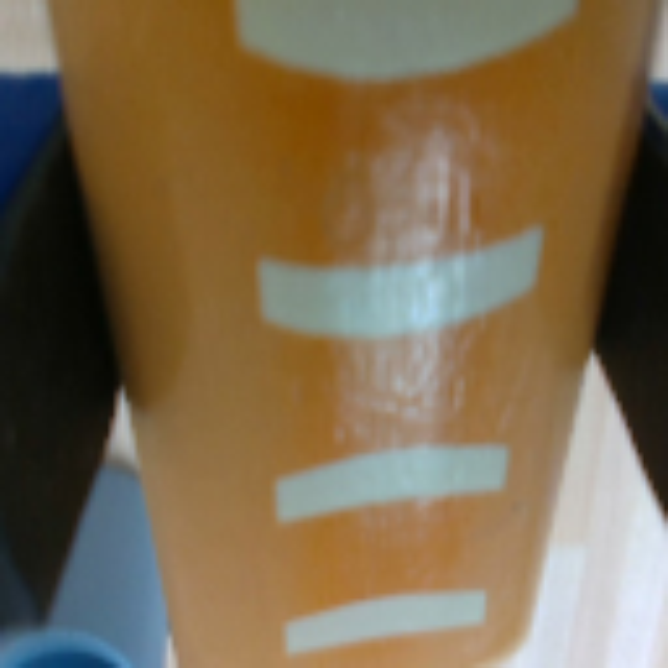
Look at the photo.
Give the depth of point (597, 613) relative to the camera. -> 44.8cm
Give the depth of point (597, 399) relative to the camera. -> 39.6cm
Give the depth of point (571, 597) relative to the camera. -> 44.1cm
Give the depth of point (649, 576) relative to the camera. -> 44.3cm
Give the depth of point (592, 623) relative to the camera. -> 45.0cm
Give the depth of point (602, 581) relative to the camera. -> 44.0cm
